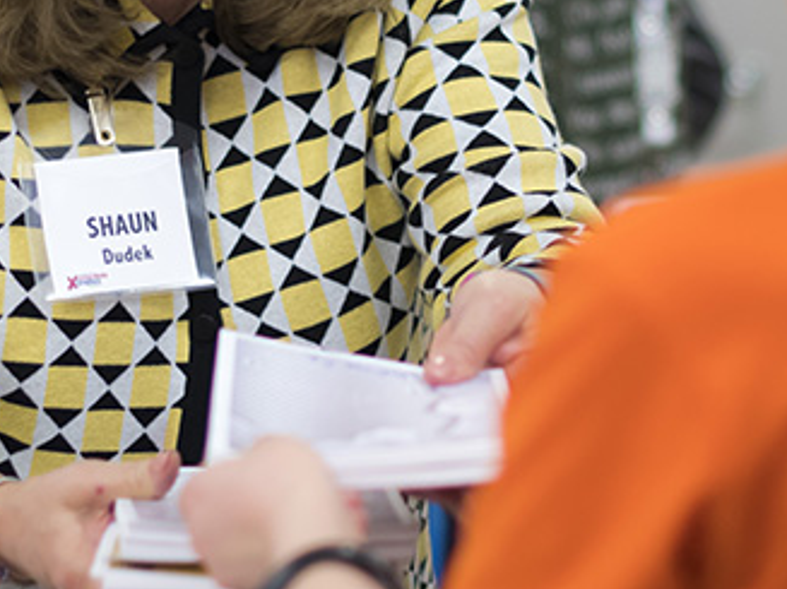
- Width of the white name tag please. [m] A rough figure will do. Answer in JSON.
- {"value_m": 0.1}
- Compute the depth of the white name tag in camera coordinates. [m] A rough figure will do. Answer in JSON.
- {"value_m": 2.0}
